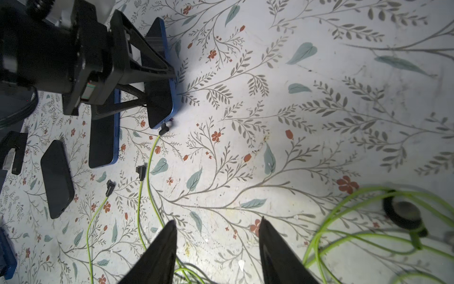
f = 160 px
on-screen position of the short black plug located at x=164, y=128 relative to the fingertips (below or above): above
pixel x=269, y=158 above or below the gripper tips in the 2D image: above
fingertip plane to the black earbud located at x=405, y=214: 2.4 cm
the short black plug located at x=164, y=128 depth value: 22.8 cm
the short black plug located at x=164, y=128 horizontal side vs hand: left
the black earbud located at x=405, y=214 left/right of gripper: right
